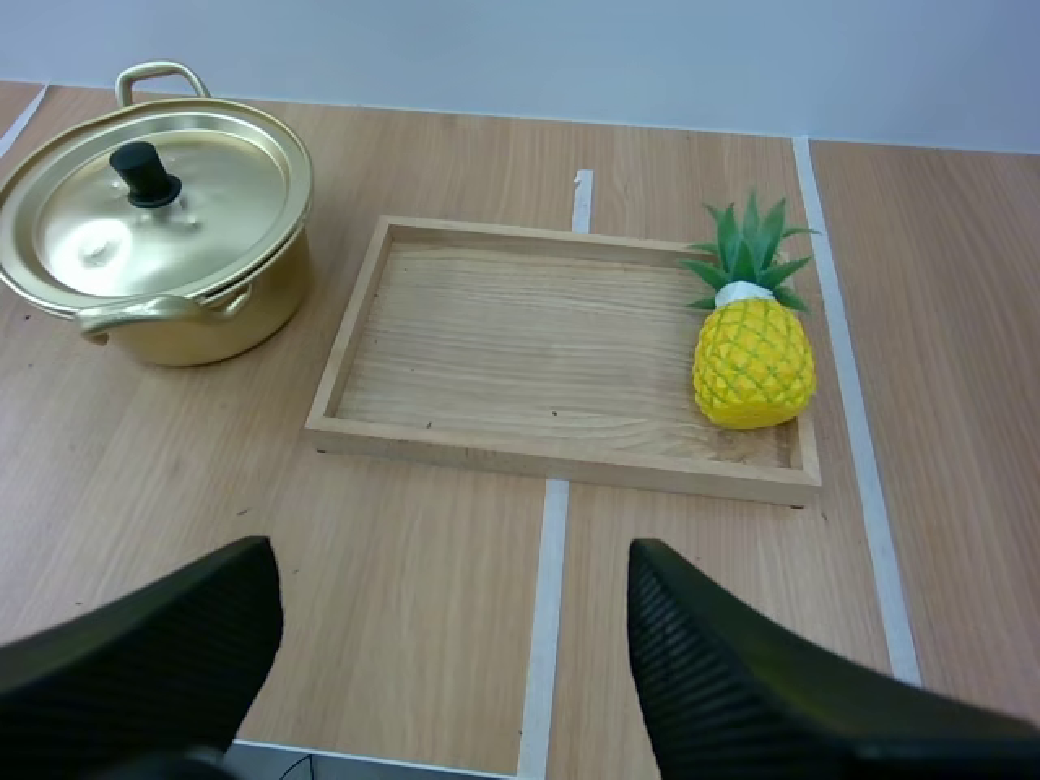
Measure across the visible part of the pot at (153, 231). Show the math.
Real size ≈ 16.8 cm
Opposite edges: (47, 143), (298, 303)
Apparent size = sqrt((298 - 47)^2 + (303 - 143)^2) = 298 px
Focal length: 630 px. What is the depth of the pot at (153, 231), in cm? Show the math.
Depth = focal length * real size / apparent size = 630 * 16.8 / 298 = 35.5 cm
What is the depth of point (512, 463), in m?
0.327
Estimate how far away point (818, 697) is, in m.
0.063
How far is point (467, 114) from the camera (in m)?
0.503
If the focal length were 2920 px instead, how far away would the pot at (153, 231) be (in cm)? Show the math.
Depth = focal length * real size / apparent size = 2920 * 16.8 / 298 = 164.6 cm
